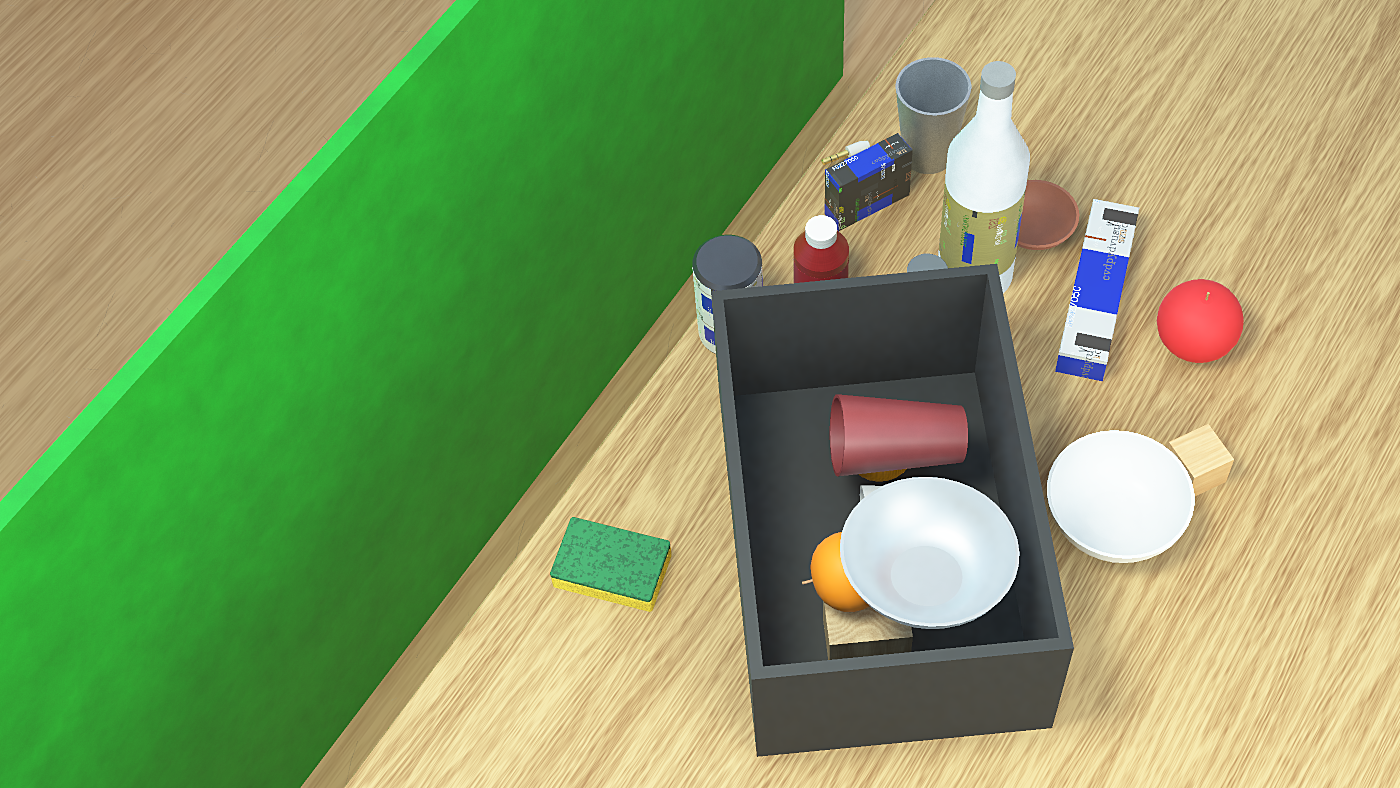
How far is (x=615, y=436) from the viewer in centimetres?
188.9

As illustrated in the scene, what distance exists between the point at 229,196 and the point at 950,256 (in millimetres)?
1360

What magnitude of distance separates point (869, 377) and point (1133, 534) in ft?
0.958

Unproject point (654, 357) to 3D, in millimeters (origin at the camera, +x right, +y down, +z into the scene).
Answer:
(-63, -50, 2693)

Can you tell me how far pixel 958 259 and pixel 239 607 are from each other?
830 mm

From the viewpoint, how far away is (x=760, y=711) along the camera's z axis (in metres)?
1.625

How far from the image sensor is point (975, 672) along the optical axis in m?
1.592

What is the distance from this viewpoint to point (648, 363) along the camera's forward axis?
8.819 ft

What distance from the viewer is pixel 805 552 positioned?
1810 mm

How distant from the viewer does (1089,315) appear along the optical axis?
74.42 inches

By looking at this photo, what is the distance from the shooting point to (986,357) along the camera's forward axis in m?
1.816

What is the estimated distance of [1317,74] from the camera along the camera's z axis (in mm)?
2079

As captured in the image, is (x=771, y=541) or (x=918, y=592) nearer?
(x=918, y=592)

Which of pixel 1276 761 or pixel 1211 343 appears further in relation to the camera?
pixel 1211 343

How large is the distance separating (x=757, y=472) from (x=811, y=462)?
52mm

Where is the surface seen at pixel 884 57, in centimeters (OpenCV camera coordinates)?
(27.9, -50.9, 295.4)

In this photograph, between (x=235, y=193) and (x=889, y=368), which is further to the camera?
(x=235, y=193)
